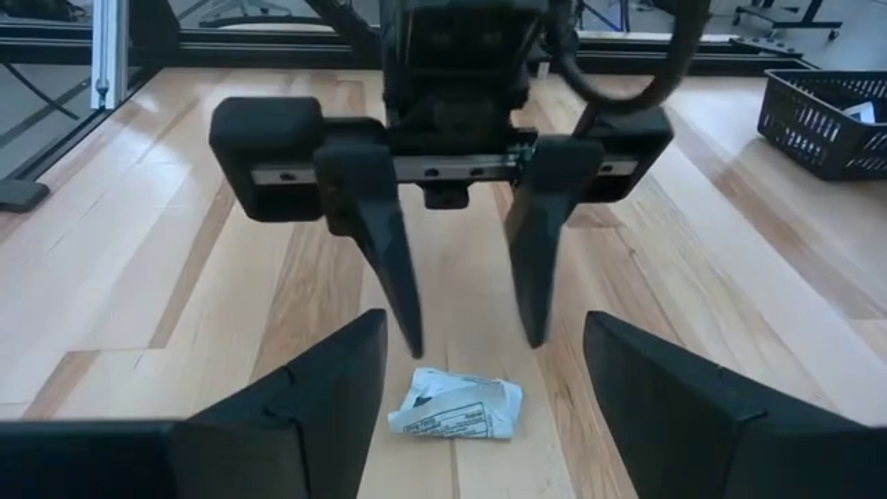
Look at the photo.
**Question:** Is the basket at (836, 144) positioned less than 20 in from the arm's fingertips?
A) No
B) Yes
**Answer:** B)

